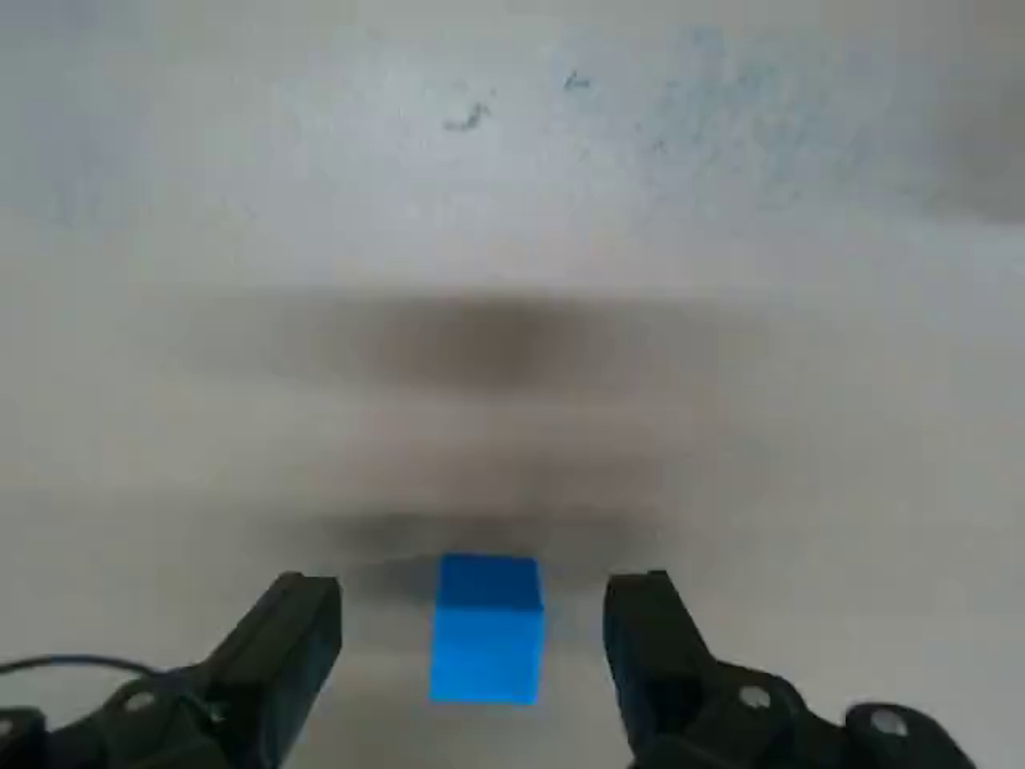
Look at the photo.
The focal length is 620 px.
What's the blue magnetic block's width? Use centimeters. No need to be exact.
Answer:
4
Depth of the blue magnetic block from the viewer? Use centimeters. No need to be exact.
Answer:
19
